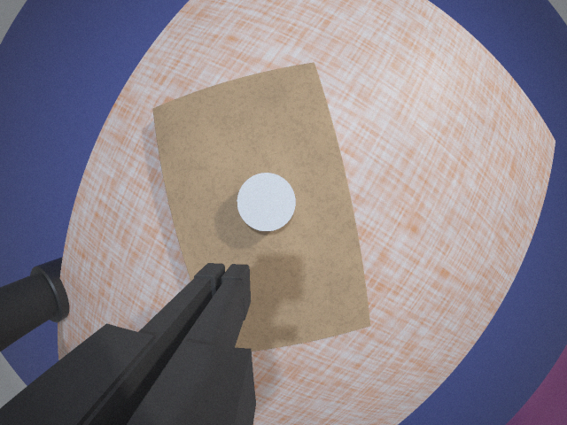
the cap near 266,202 camera depth (centimetres) = 16.4
measured depth of the spot at 114,81 (centimetres) = 95.2
the spot at 88,181 depth (from camera) (centimetres) = 20.6
the spot at 372,197 camera range (centimetres) = 20.5
measured depth of the spot at 513,195 (centimetres) = 20.2
the spot at 174,191 depth from viewpoint (centimetres) = 18.6
the box near 322,229 z distance from camera (centimetres) = 18.7
the spot at 240,120 distance from viewpoint (centimetres) = 18.0
